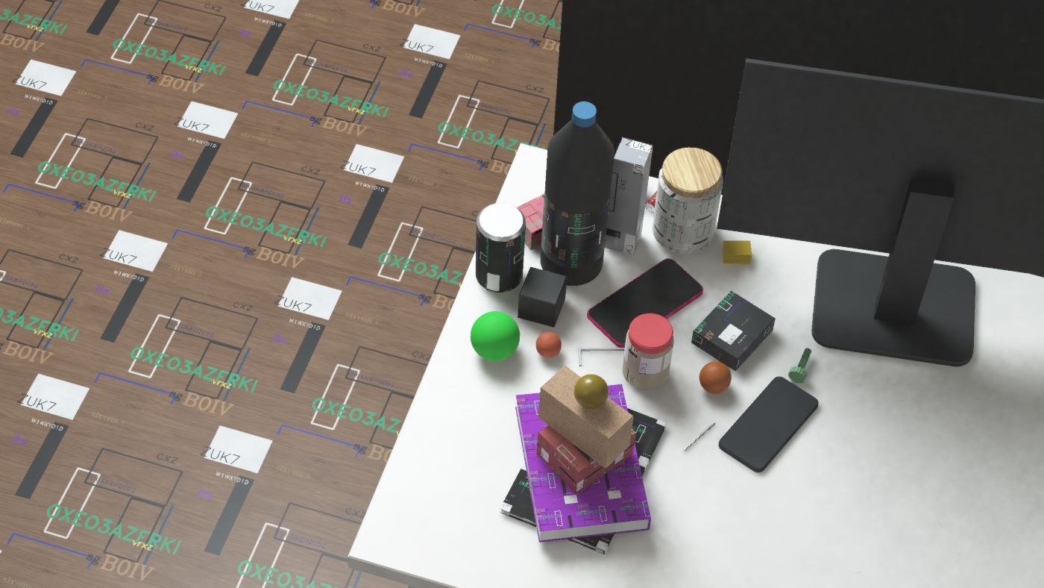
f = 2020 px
**Question:** In three-dimensional space, how far apart are pixel [521, 235] and the ball at [590, 391]? Use meters. Roughly is fine.
**Answer:** 0.3 m

**Question:** What's the distance to pixel [749, 250] from the camera position? Use meters. Roughly is fine.
**Answer:** 2.8 m

**Question:** The ball at [590, 391]: more than 4 m from the lens or not? (yes/no)
**Answer:** no

**Question:** Camera-to-jar at [687, 201] range? Use meters. Roughly is fine.
**Answer:** 2.7 m

**Question:** Say the depth of pixel [860, 251]. Use meters. Roughly is fine.
**Answer:** 2.9 m

